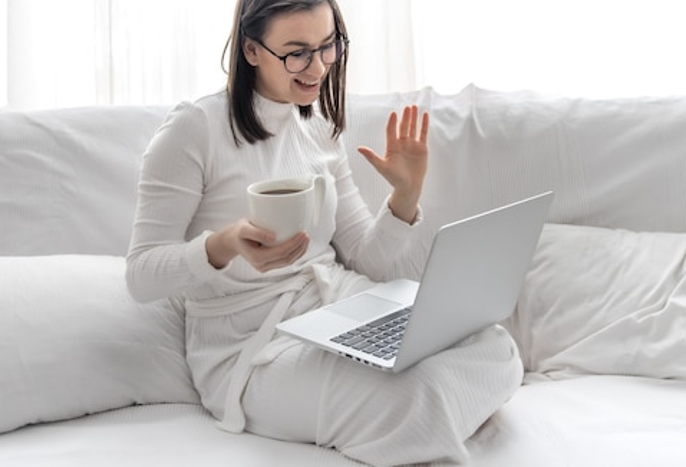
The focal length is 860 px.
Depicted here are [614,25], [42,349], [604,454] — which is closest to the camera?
[604,454]

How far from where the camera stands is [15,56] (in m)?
2.24

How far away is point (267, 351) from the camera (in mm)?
1397

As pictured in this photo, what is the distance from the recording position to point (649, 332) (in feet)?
5.15

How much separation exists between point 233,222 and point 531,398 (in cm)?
60

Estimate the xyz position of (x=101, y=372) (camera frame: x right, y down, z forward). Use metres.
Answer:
(-0.41, 0.23, 1.48)

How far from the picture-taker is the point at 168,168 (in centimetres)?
142

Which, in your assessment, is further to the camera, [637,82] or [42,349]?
[637,82]

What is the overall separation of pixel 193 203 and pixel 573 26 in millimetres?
1244

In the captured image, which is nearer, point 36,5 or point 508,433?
point 508,433

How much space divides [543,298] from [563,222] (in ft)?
0.71

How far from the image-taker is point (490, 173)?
1820 mm

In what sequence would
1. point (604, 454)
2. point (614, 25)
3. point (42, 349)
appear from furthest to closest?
point (614, 25), point (42, 349), point (604, 454)

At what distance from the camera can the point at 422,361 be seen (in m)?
1.28

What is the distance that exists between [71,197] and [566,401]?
1.04 m

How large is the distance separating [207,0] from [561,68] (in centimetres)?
94

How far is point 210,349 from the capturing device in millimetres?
1509

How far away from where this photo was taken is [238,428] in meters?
1.39

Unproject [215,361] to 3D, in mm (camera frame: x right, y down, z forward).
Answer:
(-216, 218, 1479)

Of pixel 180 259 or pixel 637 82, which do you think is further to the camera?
pixel 637 82

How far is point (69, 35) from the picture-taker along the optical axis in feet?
7.45

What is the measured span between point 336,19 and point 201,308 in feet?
1.86

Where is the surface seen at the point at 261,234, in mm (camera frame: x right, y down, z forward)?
(-111, 2, 1186)
